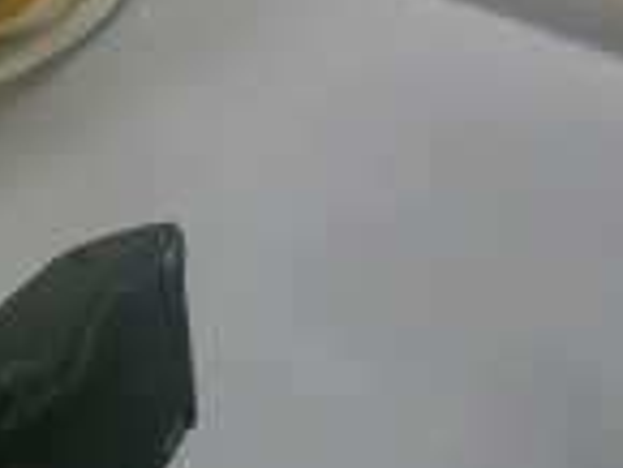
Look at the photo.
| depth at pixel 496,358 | 0.16 m. |
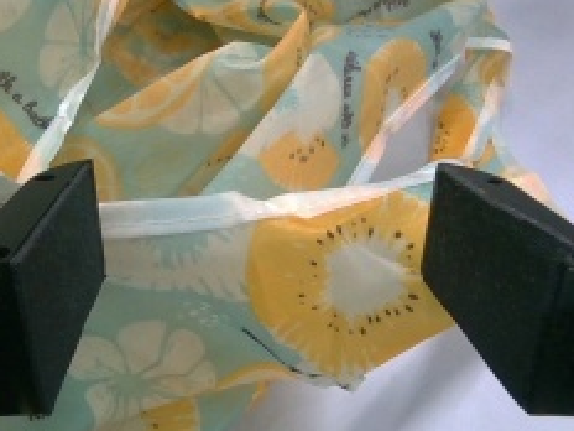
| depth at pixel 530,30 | 0.34 m. |
